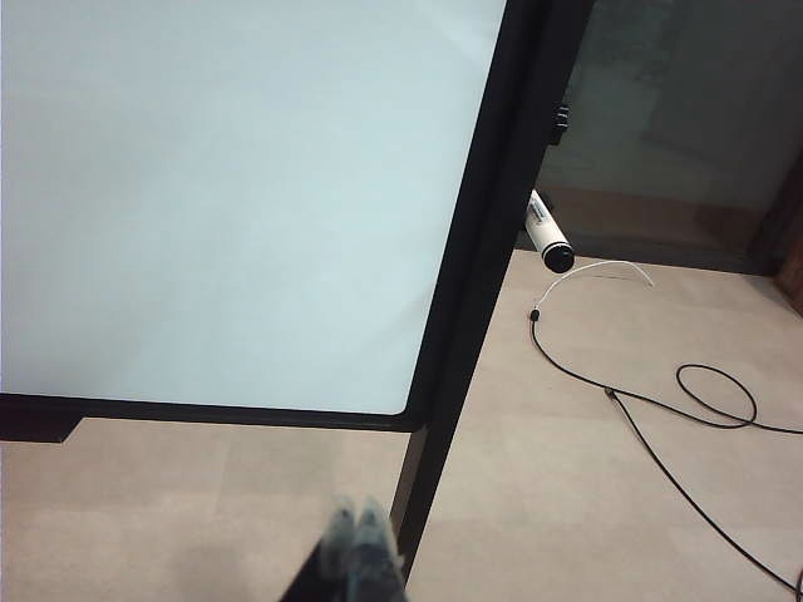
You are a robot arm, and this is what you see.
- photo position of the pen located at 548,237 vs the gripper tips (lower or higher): Higher.
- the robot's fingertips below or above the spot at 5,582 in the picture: Above.
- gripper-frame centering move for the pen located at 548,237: Right 8 centimetres and down 5 centimetres.
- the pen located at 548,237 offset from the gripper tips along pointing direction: 21 centimetres.
